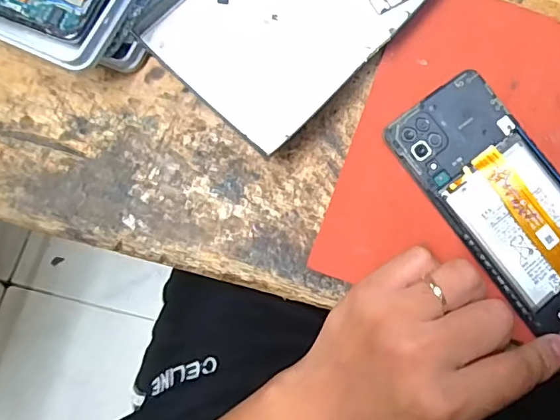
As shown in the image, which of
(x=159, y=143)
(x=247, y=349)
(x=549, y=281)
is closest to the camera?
(x=549, y=281)

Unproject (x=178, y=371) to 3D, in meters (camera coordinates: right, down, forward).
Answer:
(-0.084, 0.140, 0.491)

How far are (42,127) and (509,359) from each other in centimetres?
28.9

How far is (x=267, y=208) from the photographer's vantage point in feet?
0.987

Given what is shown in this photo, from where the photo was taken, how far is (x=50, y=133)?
315mm

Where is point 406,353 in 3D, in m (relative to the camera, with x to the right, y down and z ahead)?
(0.062, 0.067, 0.239)

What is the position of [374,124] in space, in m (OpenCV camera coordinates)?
(0.059, -0.052, 0.293)

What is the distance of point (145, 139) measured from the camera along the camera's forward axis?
0.310m

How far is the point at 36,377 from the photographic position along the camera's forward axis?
1.000 meters

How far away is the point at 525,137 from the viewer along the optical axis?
10.89 inches

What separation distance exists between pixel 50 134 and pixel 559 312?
12.23 inches

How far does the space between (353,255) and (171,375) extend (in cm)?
26.9

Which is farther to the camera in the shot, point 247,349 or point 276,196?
point 247,349

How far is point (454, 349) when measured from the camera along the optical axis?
23.9cm

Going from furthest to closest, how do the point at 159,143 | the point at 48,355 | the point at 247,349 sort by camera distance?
1. the point at 48,355
2. the point at 247,349
3. the point at 159,143

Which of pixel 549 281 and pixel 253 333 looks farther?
pixel 253 333

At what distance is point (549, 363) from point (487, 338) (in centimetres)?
4.6

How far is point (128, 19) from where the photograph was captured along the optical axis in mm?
290

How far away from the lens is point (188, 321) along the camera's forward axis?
52.0 cm

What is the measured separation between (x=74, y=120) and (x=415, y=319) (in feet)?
0.740

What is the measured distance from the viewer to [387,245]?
29.1 centimetres

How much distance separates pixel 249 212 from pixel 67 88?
0.132 m

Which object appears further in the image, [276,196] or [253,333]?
[253,333]
